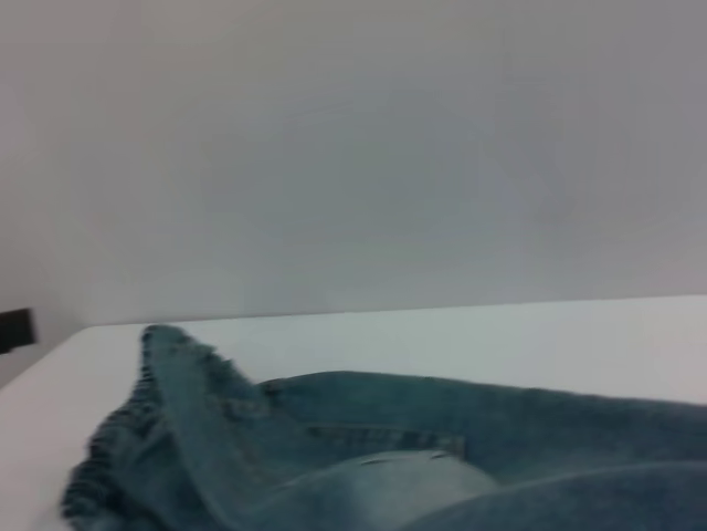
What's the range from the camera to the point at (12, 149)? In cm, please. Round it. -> 63 cm
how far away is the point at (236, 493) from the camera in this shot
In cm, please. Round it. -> 28 cm
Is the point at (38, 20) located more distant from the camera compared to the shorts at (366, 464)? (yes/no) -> yes
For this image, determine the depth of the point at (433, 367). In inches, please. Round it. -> 17 in
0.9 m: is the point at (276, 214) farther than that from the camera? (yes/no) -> no
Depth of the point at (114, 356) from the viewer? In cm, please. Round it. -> 66 cm
